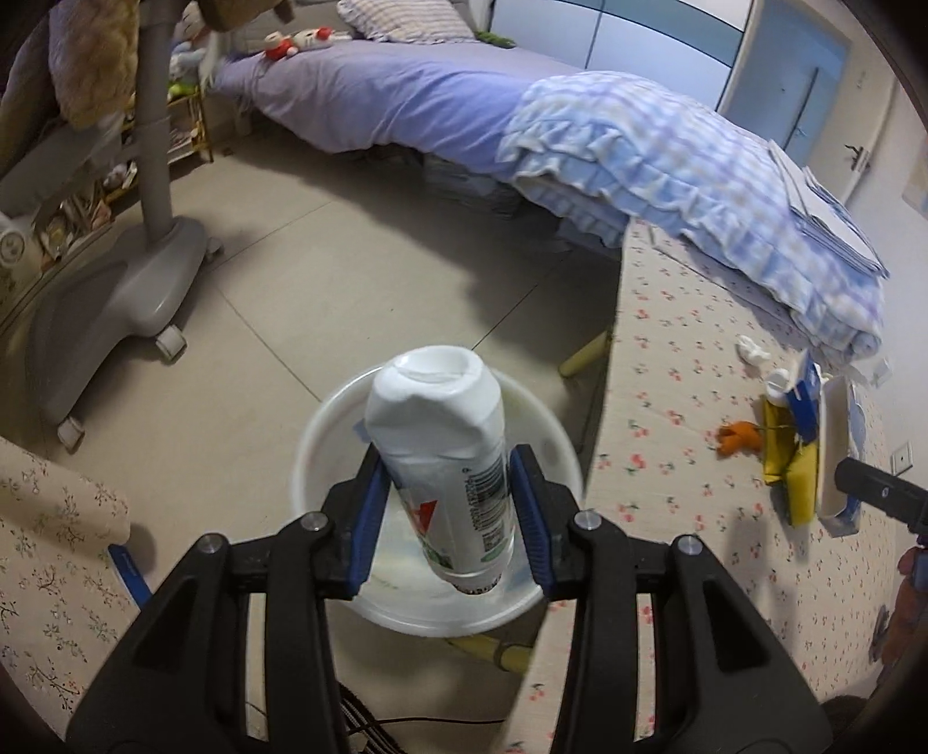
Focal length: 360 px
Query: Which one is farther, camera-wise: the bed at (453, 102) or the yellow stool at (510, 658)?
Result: The bed
